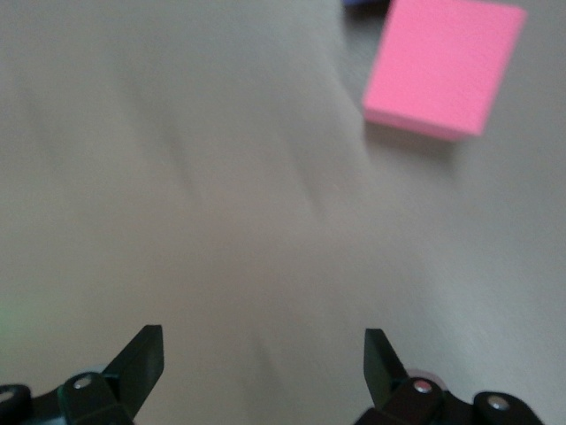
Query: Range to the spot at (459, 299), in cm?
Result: Depth: 24.1 centimeters.
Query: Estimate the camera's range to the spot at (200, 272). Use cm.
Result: The depth is 28.4 centimeters.
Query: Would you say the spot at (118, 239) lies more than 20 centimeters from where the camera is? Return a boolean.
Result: True
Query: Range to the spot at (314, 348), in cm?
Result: Looks like 27.1 centimeters.
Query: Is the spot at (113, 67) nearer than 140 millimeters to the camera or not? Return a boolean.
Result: False
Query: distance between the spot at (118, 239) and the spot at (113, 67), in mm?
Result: The distance is about 142 millimeters.
